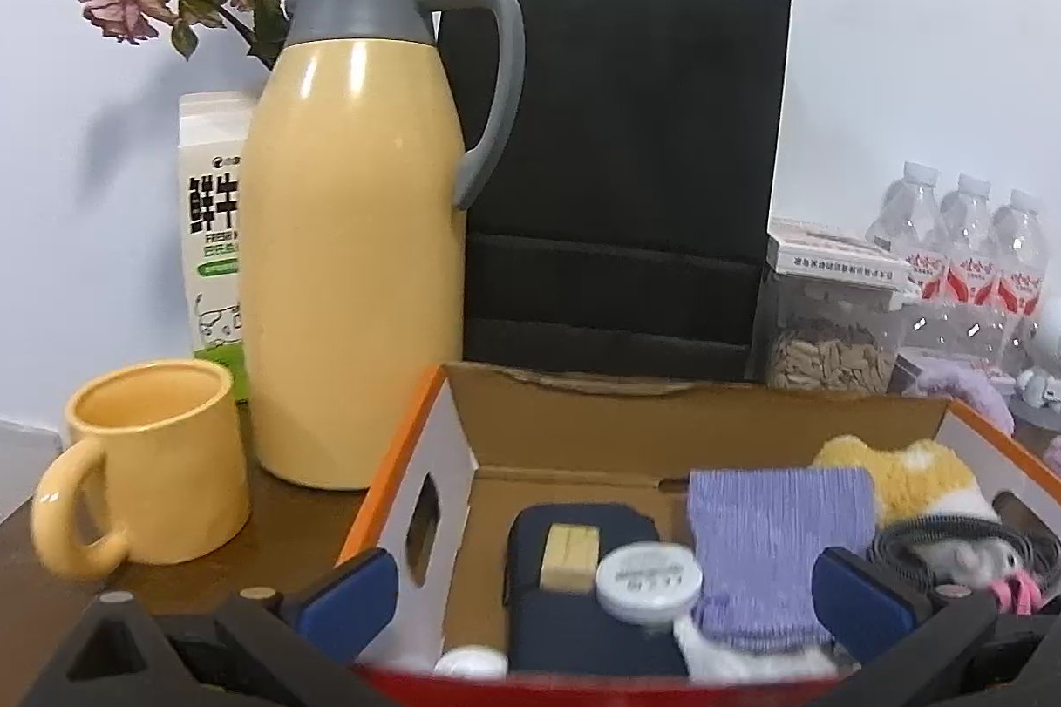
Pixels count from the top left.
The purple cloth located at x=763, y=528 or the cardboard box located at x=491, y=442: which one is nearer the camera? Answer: the purple cloth
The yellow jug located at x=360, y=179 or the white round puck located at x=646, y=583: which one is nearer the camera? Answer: the white round puck
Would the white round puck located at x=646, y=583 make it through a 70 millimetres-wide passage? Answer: yes
